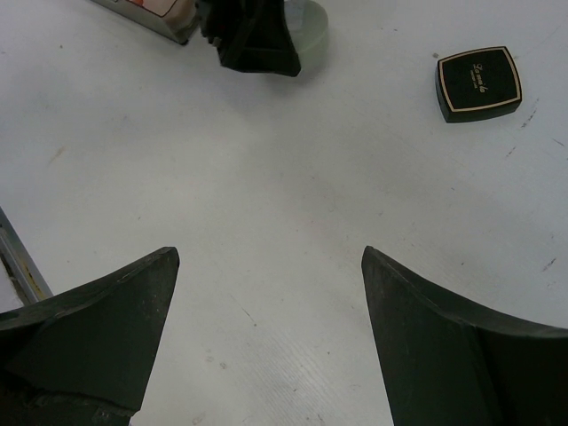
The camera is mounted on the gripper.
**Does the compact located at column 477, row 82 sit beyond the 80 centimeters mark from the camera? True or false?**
False.

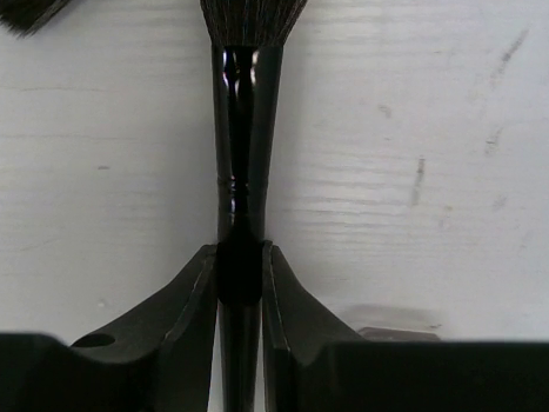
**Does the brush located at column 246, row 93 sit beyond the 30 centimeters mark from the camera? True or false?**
False.

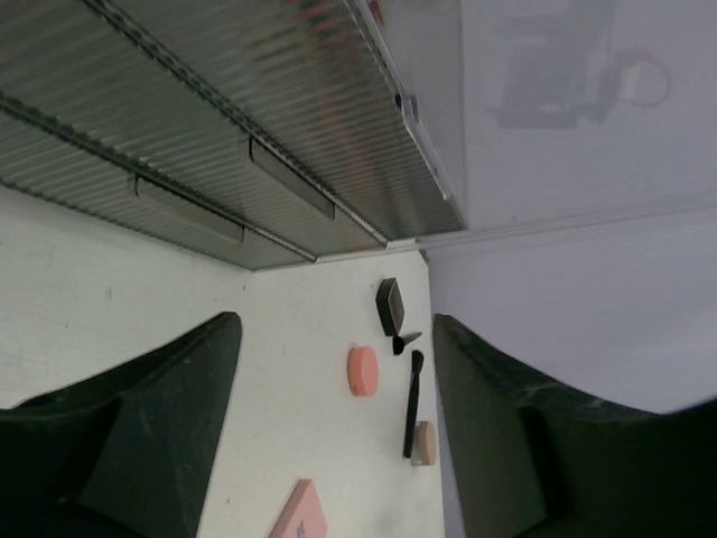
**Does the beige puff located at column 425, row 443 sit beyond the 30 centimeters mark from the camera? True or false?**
True.

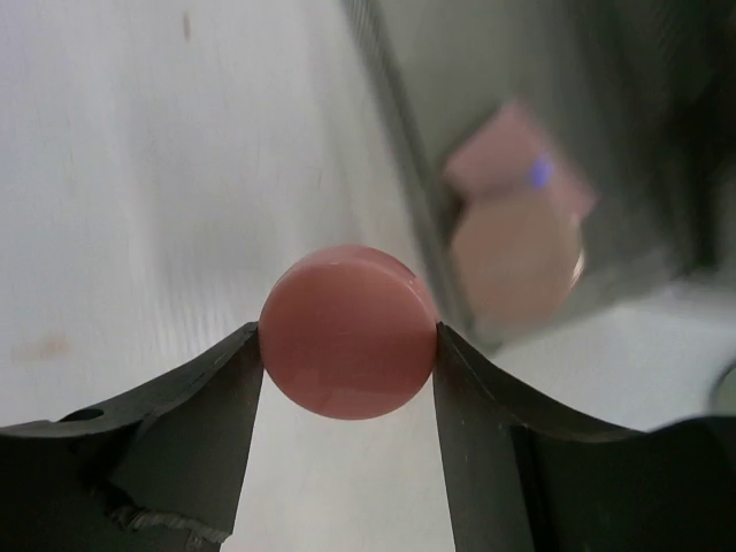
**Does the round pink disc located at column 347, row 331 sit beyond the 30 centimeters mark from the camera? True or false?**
False.

